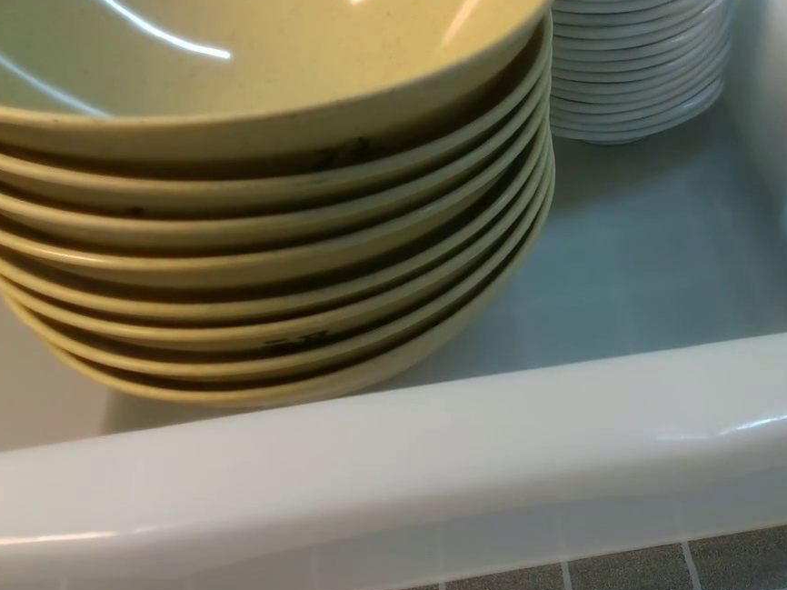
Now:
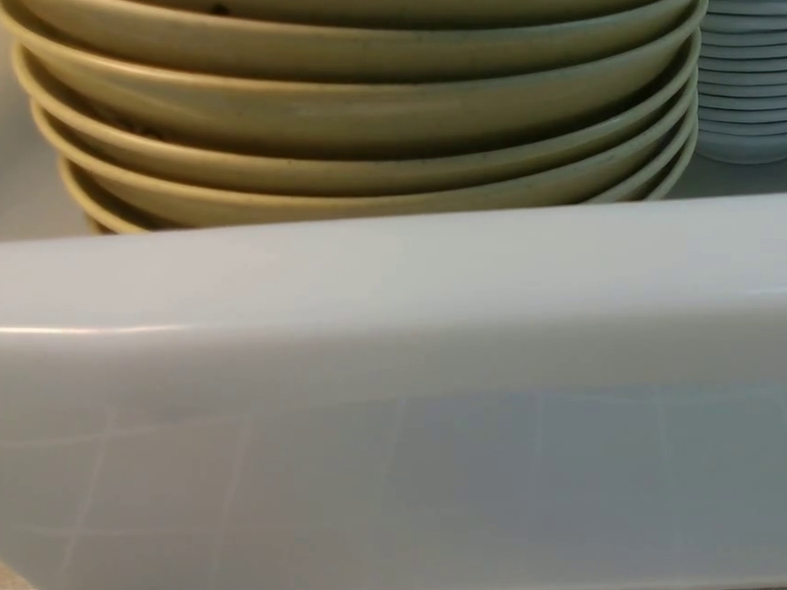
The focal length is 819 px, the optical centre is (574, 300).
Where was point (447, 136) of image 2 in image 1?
[338, 268]
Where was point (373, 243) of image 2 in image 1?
[295, 437]
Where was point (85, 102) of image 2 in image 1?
[30, 263]
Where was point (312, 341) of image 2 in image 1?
[262, 526]
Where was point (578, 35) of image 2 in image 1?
[436, 181]
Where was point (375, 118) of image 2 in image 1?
[278, 270]
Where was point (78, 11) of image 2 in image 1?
[14, 214]
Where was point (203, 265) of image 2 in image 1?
[173, 469]
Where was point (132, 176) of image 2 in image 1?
[76, 318]
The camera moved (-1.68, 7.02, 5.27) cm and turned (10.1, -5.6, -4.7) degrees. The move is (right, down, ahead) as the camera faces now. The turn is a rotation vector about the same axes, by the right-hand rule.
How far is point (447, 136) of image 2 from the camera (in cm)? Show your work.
Match in image 1: (338, 268)
Lens distortion: small
Without the rotation = (338, 268) rotated by (-10.1, 5.6, 4.7) degrees = (419, 396)
Disparity in y = 396 - 136 = 260 px
Pixels from centre = 396 - 300 = 96 px
Depth = (focal length · move down - pixels from centre · move ahead) / disparity = (819 · 7.02 - 96 · 5.27) / 260 = (5749.38 - 505.92) / 260 = 5243.46 / 260 = 20.2 cm
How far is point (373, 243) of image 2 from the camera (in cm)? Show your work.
Match in image 1: (295, 437)
Lens distortion: small
Without the rotation = (295, 437) rotated by (-10.1, 5.6, 4.7) degrees = (356, 564)
Disparity in y = 564 - 243 = 321 px
Pixels from centre = 564 - 300 = 264 px
Depth = (focal length · move down - pixels from centre · move ahead) / disparity = (819 · 7.02 - 264 · 5.27) / 321 = (5749.38 - 1391.28) / 321 = 4358.1 / 321 = 13.6 cm
